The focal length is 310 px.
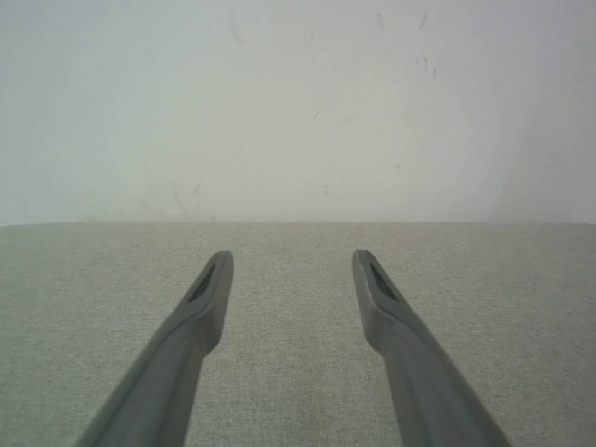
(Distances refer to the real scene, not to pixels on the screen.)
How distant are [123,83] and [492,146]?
61.0 centimetres

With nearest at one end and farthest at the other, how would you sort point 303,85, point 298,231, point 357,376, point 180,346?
point 180,346 → point 357,376 → point 298,231 → point 303,85

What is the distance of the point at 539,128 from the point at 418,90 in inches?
9.56

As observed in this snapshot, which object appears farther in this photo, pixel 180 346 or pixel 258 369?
pixel 258 369

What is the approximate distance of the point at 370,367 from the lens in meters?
0.212

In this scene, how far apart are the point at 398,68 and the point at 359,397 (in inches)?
17.67

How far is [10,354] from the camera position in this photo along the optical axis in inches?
8.51

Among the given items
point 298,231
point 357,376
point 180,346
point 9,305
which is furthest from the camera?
point 298,231

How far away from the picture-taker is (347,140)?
513 mm

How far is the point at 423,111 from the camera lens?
1.620ft

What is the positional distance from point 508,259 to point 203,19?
1.625 feet

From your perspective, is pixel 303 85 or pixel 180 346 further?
pixel 303 85

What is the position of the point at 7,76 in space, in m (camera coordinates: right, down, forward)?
(-0.424, -0.215, 0.431)

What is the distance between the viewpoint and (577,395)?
19.6 centimetres

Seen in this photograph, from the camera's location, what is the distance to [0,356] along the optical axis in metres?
0.215

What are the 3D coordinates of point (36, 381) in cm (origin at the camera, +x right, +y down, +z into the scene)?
(-17.0, 10.3, 19.9)

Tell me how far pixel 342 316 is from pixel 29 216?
0.603 m

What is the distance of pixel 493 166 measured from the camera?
1.814 ft

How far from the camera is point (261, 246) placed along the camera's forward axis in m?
0.357

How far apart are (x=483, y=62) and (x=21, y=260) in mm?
662

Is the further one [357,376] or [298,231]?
[298,231]

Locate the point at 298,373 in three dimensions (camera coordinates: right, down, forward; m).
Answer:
(0.000, 0.100, 0.207)

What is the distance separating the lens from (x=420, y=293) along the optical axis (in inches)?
11.07
